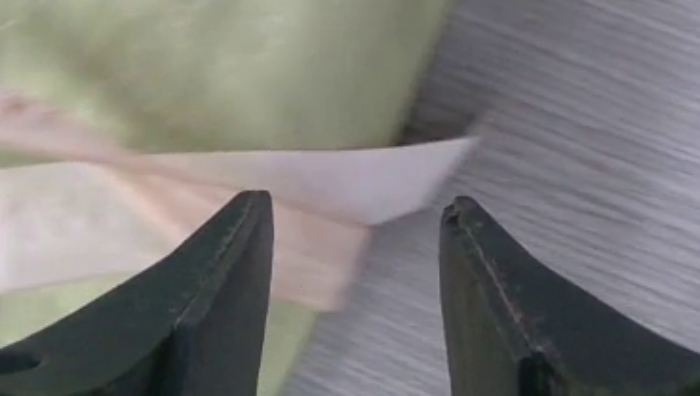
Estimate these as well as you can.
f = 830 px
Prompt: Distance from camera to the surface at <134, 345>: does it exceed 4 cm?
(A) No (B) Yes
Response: (B) Yes

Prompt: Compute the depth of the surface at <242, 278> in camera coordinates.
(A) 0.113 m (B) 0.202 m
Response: (A) 0.113 m

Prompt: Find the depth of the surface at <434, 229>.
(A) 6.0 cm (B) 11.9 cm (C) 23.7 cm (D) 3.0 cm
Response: (C) 23.7 cm

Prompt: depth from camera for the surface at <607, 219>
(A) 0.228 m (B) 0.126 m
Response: (A) 0.228 m

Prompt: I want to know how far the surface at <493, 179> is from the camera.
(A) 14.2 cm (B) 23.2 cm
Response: (B) 23.2 cm

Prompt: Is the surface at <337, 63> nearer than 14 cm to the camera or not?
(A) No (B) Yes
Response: (A) No

